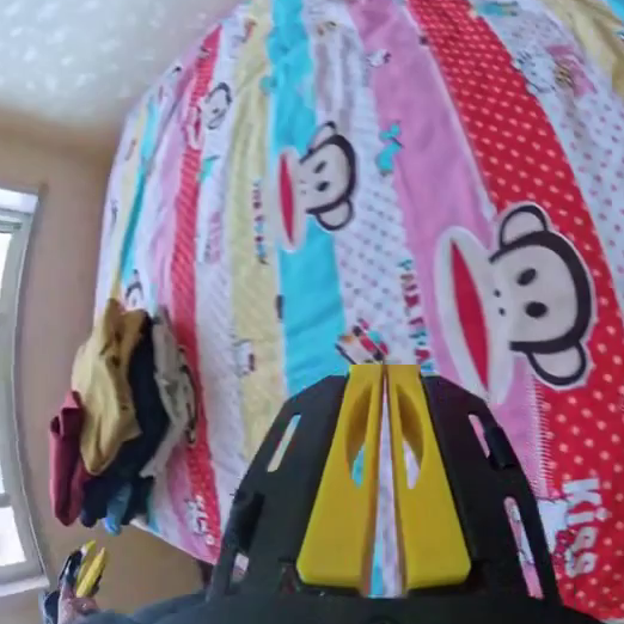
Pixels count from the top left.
Query: the depth at the striped cartoon-monkey sheet at (526, 150)?
Result: 36.5 centimetres
Query: Is the point at (558, 362) nearer the camera than the point at (301, 233), or is it the reverse?
Result: the point at (558, 362)
Query: If I'm looking through this camera, how far away is the point at (362, 77)?
Result: 58.1 centimetres
Query: Which is closest to the camera between the point at (279, 380) and the point at (213, 355)?
Result: the point at (279, 380)
Query: Of the two, the point at (108, 222) and the point at (270, 167), which one is farther back?
Result: the point at (108, 222)
Query: Please give distance of the point at (301, 233) from the striped cartoon-monkey sheet at (526, 150).
Result: 37.6 centimetres
Query: How far is the point at (362, 77) away from the point at (270, 167)?
Result: 25.6 centimetres
